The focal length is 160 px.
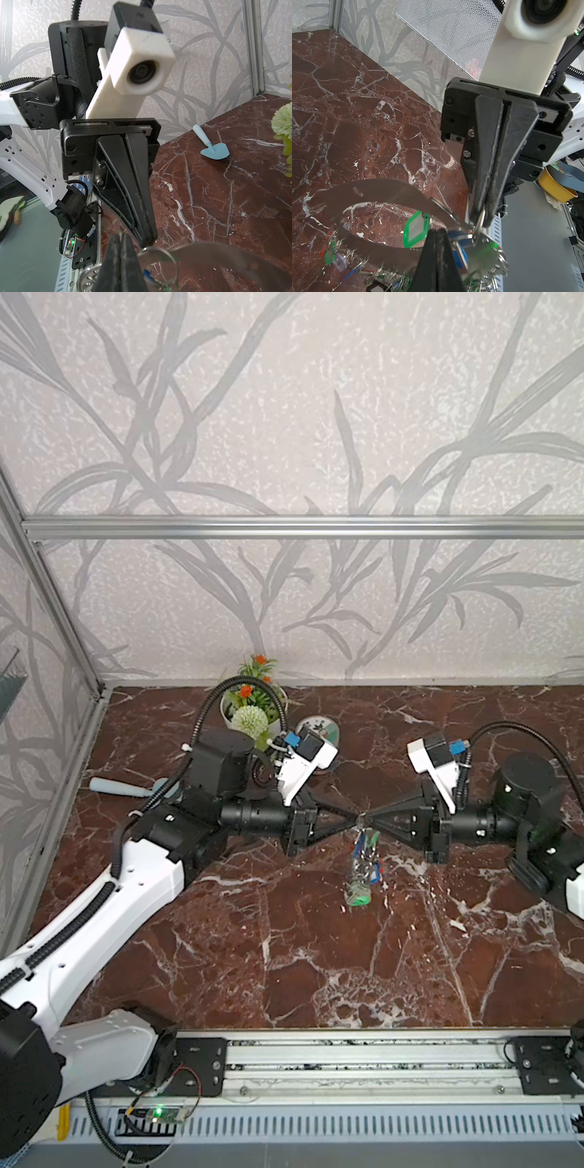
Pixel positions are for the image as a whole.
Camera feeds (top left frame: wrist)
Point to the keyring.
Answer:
(219, 252)

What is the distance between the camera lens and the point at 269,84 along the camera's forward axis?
721 millimetres

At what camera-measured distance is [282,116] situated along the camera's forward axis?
0.329 metres

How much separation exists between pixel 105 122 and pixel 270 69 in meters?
0.766

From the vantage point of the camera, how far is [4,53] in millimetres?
497

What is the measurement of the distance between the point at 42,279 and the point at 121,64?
1.856 feet

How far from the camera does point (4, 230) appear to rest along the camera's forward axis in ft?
1.992

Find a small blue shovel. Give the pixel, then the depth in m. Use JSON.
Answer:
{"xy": [214, 149], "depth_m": 0.560}

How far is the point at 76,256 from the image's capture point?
0.421m

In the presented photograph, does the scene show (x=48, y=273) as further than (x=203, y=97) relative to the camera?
No

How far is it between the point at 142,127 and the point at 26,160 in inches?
13.47

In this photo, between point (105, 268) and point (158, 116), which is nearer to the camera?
point (105, 268)

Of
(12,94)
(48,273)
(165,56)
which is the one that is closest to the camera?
(165,56)

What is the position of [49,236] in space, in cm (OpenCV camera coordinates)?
(-33.7, 29.6, 52.3)

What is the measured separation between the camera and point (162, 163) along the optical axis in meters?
0.610

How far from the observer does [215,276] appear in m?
0.316

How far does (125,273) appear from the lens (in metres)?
0.064

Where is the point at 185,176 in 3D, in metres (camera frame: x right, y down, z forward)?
(0.114, 0.087, 0.523)

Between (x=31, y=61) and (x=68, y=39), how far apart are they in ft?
1.733
